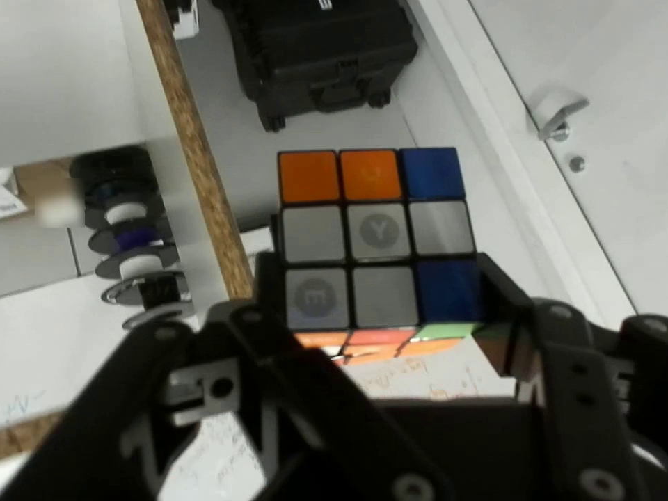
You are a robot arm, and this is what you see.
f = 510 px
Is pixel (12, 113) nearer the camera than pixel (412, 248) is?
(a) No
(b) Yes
(a) No
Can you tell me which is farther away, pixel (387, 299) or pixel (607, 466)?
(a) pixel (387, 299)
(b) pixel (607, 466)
(a) pixel (387, 299)
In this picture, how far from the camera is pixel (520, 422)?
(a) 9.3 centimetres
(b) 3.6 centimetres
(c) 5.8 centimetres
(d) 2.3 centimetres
(a) 9.3 centimetres
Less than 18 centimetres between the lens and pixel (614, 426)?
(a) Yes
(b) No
(a) Yes
